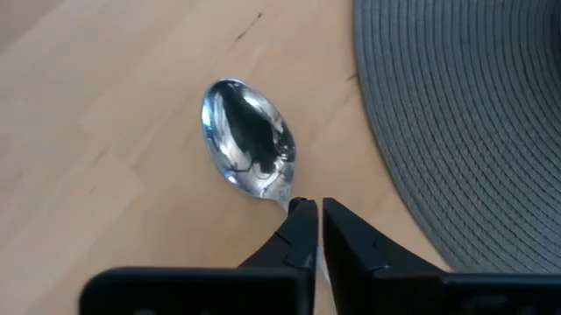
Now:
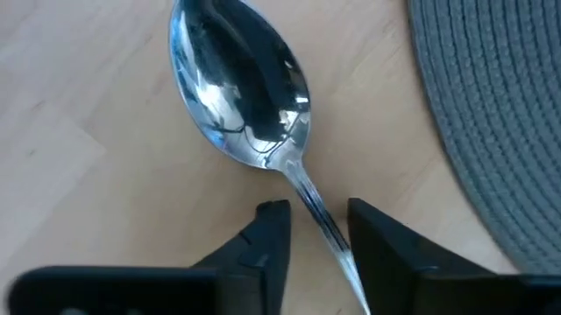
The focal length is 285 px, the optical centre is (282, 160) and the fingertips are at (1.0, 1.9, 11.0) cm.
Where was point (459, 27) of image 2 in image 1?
[397, 98]
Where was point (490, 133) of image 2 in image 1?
[426, 171]
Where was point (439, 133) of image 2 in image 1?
[389, 170]
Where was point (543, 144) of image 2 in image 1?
[466, 179]
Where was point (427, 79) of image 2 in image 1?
[377, 134]
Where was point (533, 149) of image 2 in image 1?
[458, 183]
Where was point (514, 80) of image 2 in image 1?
[439, 133]
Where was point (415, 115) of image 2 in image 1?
[371, 158]
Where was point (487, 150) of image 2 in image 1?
[425, 183]
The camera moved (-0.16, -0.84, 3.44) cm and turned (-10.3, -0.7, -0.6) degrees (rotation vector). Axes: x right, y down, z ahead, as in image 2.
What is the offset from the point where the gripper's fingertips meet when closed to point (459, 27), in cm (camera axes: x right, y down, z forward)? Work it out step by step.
In image 1: (397, 98)
Lens distortion: small
With the camera's turn undone = (397, 98) rotated by (10.3, 0.7, 0.6) degrees = (409, 42)
Disparity in x = 409 − 459 = -50 px
Pixels from centre = 409 − 282 = 127 px
Depth = (focal length × move right − pixels from centre × move ahead) / disparity = (285 × (-0.16) − 127 × 3.44) / (-50) = (-45.6 − 436.88) / (-50) = -482.48 / (-50) = 9.6 cm
Right of the camera = (x − centre x) × depth / focal length = (459 − 282) × 9.6 / 285 = 6.0 cm
Down from the camera = (y − centre y) × depth / focal length = (27 − 160) × 9.6 / 285 = -4.5 cm
From the fingertips = (right, down, depth) − fingertips = (6.0, -4.5, 9.6) − (1.0, 1.9, 11.0) = (5.0, -6.4, -1.4) cm
Is that point where the fingertips would close? no
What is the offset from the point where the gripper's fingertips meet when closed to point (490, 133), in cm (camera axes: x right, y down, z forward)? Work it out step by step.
In image 1: (426, 171)
Lens distortion: small
With the camera's turn undone = (426, 171) rotated by (10.3, 0.7, 0.6) degrees = (432, 121)
Disparity in x = 432 − 490 = -58 px
Pixels from centre = 432 − 282 = 150 px
Depth = (focal length × move right − pixels from centre × move ahead) / disparity = (285 × (-0.16) − 150 × 3.44) / (-58) = (-45.6 − 516) / (-58) = -561.6 / (-58) = 9.7 cm
Right of the camera = (x − centre x) × depth / focal length = (490 − 282) × 9.7 / 285 = 7.1 cm
Down from the camera = (y − centre y) × depth / focal length = (133 − 160) × 9.7 / 285 = -0.9 cm
From the fingertips = (right, down, depth) − fingertips = (7.1, -0.9, 9.7) − (1.0, 1.9, 11.0) = (6.1, -2.8, -1.3) cm
Is that point where the fingertips would close? no
